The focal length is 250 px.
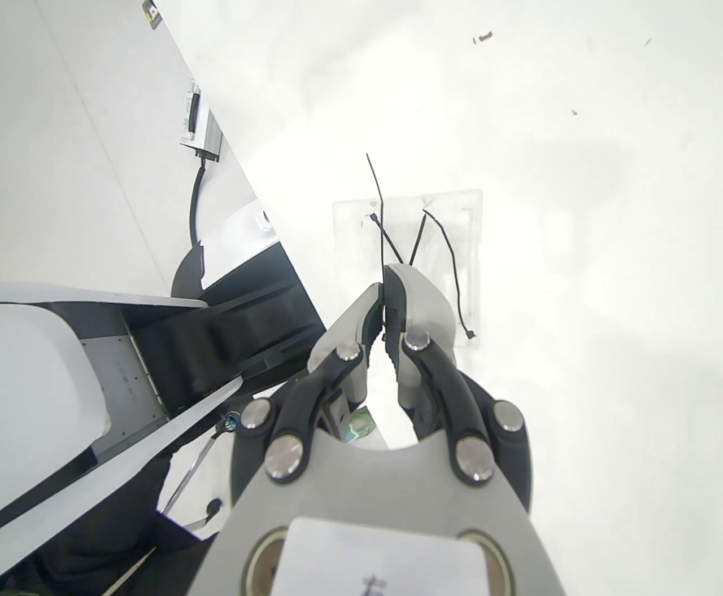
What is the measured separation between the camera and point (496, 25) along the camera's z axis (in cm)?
16.4

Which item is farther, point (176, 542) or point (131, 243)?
point (131, 243)

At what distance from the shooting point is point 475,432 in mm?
62

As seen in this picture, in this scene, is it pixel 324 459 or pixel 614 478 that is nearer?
pixel 324 459

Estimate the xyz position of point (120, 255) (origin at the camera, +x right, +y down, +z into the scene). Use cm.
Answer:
(-133.9, -11.9, 128.2)

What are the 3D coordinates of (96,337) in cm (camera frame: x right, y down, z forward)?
(-49.8, 10.3, 43.7)

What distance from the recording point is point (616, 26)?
5.77 inches

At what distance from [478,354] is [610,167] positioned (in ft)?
0.482

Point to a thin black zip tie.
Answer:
[382, 226]

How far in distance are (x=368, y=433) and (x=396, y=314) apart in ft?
3.190

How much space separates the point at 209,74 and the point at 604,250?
1.148 feet

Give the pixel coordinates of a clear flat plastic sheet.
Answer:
(351,249)

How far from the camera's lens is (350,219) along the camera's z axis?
206 millimetres

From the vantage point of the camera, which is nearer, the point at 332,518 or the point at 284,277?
the point at 332,518

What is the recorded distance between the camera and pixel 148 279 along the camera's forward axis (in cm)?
124.2

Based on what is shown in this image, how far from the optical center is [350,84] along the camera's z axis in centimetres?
19.5

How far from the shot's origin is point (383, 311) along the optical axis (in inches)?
4.71

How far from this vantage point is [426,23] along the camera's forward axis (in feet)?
0.576

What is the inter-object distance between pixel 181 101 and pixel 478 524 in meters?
1.574
